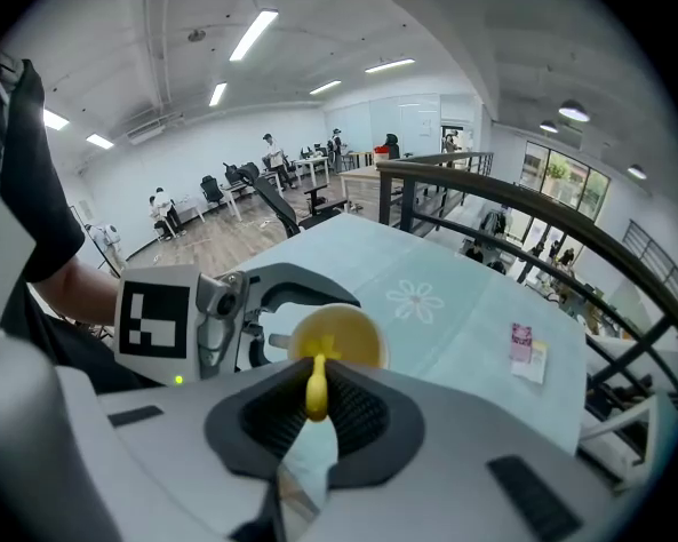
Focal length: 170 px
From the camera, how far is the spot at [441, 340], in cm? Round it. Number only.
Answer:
36
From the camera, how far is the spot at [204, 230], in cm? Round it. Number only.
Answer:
308
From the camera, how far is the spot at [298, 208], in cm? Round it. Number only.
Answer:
334
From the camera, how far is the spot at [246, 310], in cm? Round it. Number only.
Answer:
14
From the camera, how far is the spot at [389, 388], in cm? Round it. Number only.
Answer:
7
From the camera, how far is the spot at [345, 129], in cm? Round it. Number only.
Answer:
464
